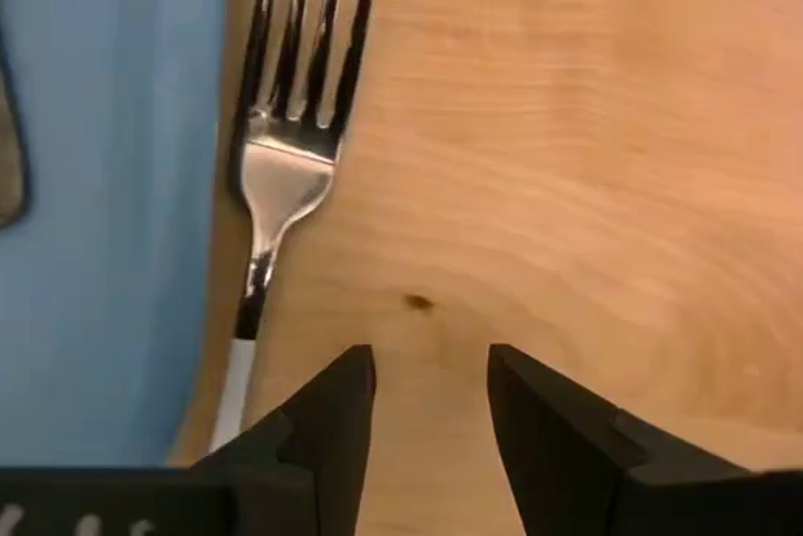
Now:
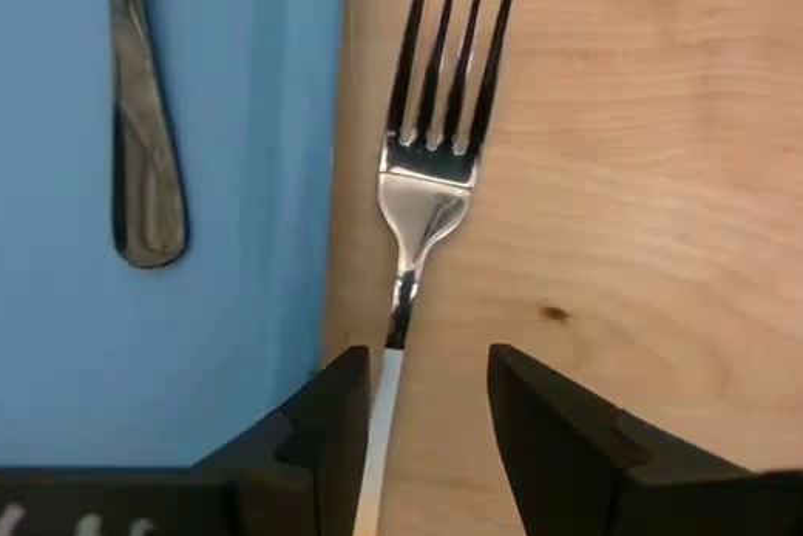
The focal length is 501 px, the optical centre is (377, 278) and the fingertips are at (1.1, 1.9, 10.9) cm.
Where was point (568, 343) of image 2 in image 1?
[431, 333]
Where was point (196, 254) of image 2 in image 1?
[37, 218]
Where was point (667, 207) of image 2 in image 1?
[531, 198]
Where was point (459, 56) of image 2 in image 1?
[322, 18]
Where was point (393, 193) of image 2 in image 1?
[251, 166]
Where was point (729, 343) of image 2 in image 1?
[580, 334]
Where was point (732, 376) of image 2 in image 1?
[581, 363]
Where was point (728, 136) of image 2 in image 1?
[588, 131]
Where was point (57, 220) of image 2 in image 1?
out of view
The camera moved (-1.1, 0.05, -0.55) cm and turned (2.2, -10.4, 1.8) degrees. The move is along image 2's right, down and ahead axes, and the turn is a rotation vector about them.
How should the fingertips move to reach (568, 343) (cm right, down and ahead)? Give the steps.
Same point in image 1: (431, 333)
Lens distortion: small
Without the rotation = (431, 333) rotated by (-2.2, 10.4, -1.8) degrees = (529, 352)
Shift in x = 529 − 568 = -39 px
Pixels from centre = 529 − 377 = 152 px
Depth = (focal length × move right − pixels from centre × move ahead) / shift = (501 × (-1.1) − 152 × (-0.55)) / (-39) = (-551.1 − (-83.6)) / (-39) = -467.5 / (-39) = 12.0 cm
Right of the camera = (x − centre x) × depth / focal length = (568 − 377) × 12.0 / 501 = 4.6 cm
Down from the camera = (y − centre y) × depth / focal length = (343 − 278) × 12.0 / 501 = 1.6 cm
Offset = (right, down, depth) − fingertips = (4.6, 1.6, 12.0) − (1.1, 1.9, 10.9) = (3.5, -0.3, 1.1) cm
Between the fingers? maybe
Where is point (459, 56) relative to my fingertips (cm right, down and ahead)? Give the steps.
Same point in image 1: (322, 18)
Lens distortion: small
Without the rotation = (322, 18) rotated by (-2.2, 10.4, -1.8) degrees = (406, 44)
Shift in x = 406 − 459 = -53 px
Pixels from centre = 406 − 377 = 29 px
Depth = (focal length × move right − pixels from centre × move ahead) / shift = (501 × (-1.1) − 29 × (-0.55)) / (-53) = (-551.1 − (-15.95)) / (-53) = -535.15 / (-53) = 10.1 cm
Right of the camera = (x − centre x) × depth / focal length = (459 − 377) × 10.1 / 501 = 1.7 cm
Down from the camera = (y − centre y) × depth / focal length = (56 − 278) × 10.1 / 501 = -4.5 cm
Offset = (right, down, depth) − fingertips = (1.7, -4.5, 10.1) − (1.1, 1.9, 10.9) = (0.6, -6.4, -0.8) cm
Between the fingers? no
